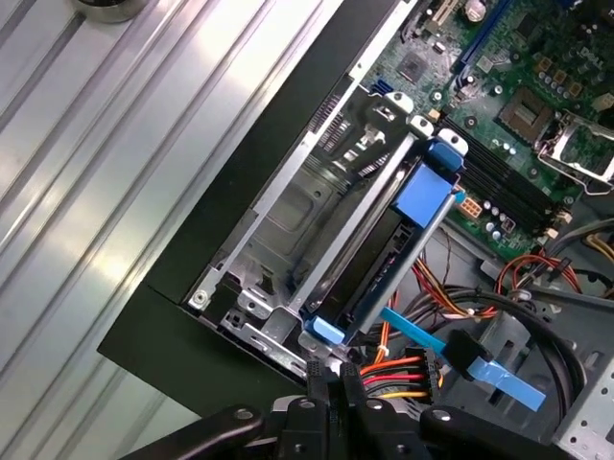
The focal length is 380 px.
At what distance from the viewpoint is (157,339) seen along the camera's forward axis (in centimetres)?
16.2

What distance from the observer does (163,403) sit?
0.334 metres

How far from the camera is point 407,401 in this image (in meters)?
0.169

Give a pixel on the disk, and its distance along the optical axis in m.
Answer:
[394, 255], 0.196 m

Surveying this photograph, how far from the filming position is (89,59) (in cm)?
32.4

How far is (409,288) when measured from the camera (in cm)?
34.9

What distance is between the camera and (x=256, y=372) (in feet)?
0.546

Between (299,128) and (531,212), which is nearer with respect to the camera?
(299,128)

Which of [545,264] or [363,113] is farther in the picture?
[545,264]

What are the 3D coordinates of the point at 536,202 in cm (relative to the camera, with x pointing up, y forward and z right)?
(2.9, 34.2, 20.9)

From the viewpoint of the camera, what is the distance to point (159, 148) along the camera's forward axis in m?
0.331

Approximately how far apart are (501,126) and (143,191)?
1.073 ft

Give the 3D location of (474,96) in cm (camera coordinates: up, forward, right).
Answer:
(12.6, 34.2, 15.2)

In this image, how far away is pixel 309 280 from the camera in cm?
18.8

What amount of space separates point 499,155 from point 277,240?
217mm

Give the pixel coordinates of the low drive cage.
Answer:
(317,229)

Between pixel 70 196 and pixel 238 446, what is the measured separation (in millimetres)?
306

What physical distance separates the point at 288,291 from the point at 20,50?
0.308 metres

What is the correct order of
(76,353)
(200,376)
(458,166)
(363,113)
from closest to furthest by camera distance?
1. (200,376)
2. (458,166)
3. (363,113)
4. (76,353)
